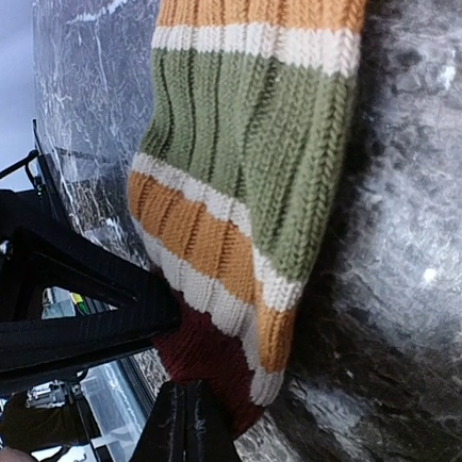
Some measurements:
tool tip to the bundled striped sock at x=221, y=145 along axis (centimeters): 1.6
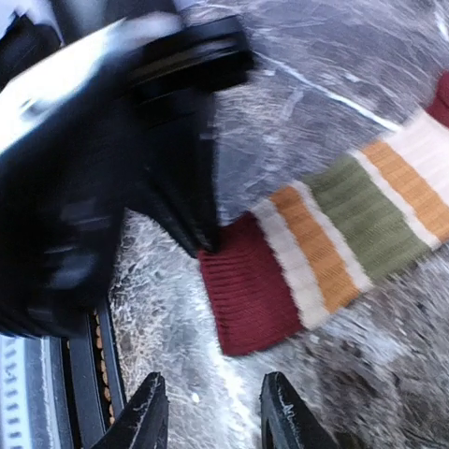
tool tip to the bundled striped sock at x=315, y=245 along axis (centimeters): 7.3
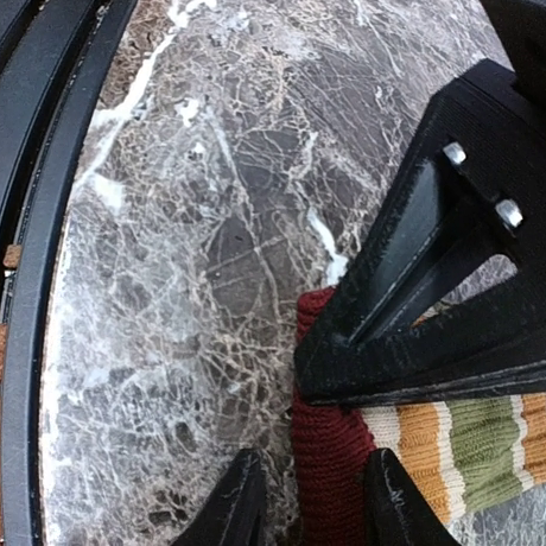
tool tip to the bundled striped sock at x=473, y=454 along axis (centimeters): 1.4
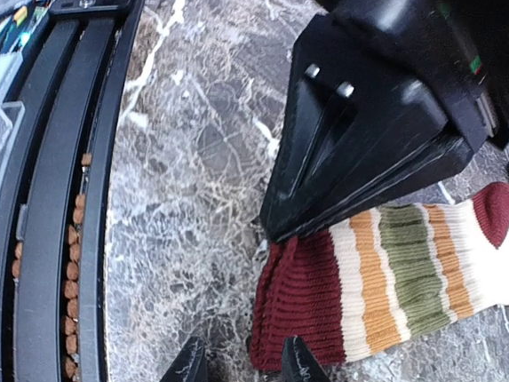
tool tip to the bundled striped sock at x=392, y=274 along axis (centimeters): 4.3
